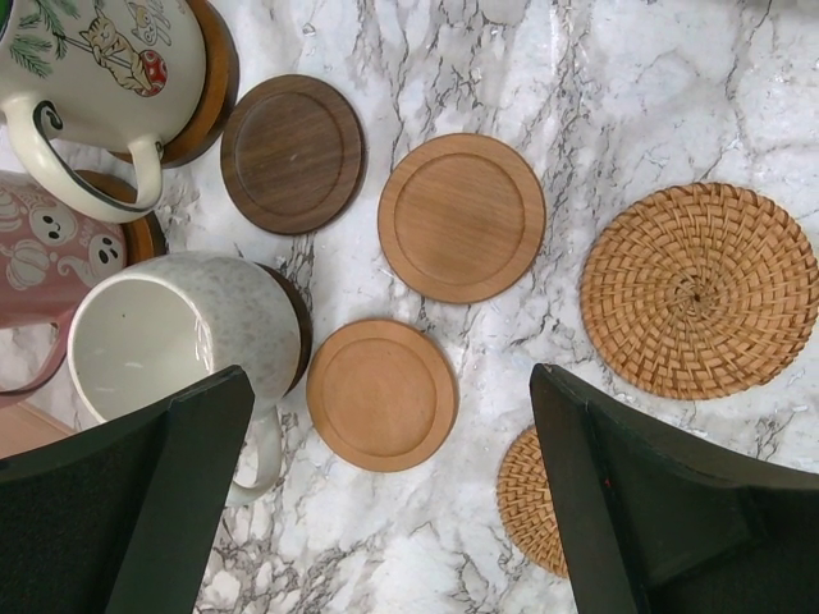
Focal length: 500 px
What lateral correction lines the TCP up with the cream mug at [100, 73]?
left by 134 millimetres
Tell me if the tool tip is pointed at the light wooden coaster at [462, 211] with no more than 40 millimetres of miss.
no
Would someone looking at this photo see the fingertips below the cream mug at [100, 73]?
yes
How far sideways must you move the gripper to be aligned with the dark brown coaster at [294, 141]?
left by 59 millimetres
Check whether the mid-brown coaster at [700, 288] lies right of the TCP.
yes
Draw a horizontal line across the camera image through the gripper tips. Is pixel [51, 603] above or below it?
below
